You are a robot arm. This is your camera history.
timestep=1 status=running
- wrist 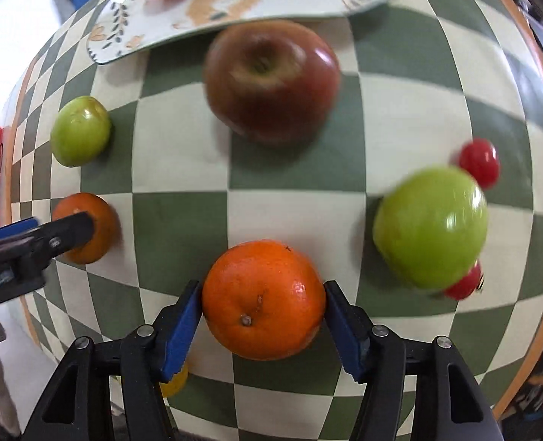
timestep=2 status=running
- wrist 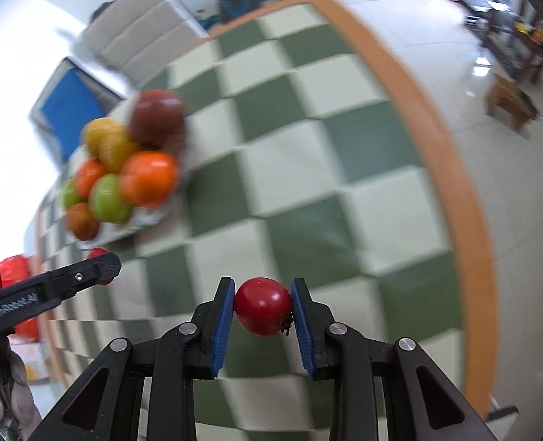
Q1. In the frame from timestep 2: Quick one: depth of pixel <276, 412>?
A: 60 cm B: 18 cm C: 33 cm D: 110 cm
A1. B: 18 cm

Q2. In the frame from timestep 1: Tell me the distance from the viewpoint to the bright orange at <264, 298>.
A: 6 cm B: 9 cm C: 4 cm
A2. B: 9 cm

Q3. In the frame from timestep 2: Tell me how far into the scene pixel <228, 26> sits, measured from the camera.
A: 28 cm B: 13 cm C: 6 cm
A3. A: 28 cm

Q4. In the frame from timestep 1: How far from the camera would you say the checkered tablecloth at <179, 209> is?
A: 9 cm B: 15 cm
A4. B: 15 cm

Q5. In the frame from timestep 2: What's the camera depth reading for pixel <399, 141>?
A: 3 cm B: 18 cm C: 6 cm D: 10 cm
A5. B: 18 cm

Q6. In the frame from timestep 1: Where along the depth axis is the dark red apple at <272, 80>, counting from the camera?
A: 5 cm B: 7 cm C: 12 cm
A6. B: 7 cm

